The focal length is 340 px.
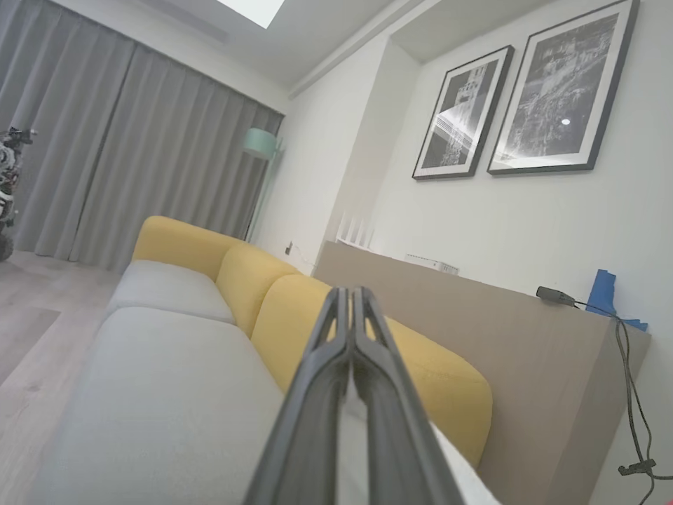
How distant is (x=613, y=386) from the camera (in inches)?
30.31

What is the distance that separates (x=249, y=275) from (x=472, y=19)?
69.95 inches

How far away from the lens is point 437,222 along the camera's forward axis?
1655mm

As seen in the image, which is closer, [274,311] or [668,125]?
[668,125]

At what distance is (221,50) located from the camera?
134.41 inches

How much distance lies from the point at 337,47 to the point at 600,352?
2808 mm

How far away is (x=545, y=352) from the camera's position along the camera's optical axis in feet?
2.629

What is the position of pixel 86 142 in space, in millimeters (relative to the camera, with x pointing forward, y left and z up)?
(3020, 2171, 955)

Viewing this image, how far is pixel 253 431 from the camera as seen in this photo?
0.788 m

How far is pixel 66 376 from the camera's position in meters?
1.355

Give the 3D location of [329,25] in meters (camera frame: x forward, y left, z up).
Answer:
(2.534, 0.052, 1.648)

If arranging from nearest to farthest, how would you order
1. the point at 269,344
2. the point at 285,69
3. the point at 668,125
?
1. the point at 668,125
2. the point at 269,344
3. the point at 285,69

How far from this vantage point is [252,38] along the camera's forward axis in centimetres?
306.3

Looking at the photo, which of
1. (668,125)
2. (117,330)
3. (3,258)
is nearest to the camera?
(668,125)

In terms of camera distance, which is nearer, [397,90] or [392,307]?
[392,307]

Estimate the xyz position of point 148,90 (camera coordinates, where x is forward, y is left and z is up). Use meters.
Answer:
(3.204, 1.722, 1.481)

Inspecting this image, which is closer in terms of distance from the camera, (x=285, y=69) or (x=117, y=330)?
(x=117, y=330)

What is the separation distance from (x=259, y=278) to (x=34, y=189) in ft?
8.090

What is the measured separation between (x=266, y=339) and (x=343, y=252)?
0.611 m

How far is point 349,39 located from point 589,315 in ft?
8.435

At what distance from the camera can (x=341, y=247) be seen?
6.040 feet

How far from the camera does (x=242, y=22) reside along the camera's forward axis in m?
2.873

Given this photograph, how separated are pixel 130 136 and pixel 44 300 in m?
1.763
